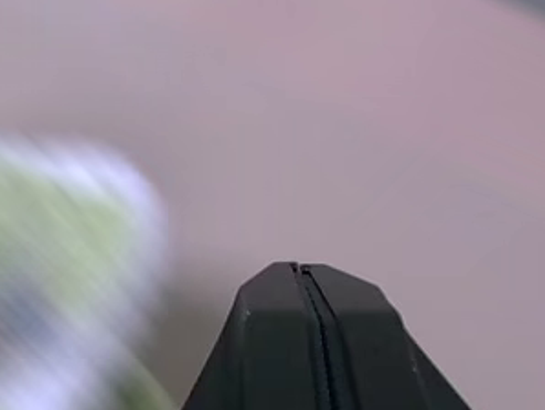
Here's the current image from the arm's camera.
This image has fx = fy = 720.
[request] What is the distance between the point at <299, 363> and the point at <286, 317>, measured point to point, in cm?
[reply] 0.7 cm.
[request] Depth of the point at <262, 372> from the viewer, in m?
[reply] 0.068 m.
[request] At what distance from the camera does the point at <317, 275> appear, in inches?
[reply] 3.4 in.
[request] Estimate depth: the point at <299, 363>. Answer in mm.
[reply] 70 mm.
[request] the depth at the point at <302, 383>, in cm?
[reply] 6.8 cm.
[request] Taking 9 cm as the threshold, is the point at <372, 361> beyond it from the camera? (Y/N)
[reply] N.
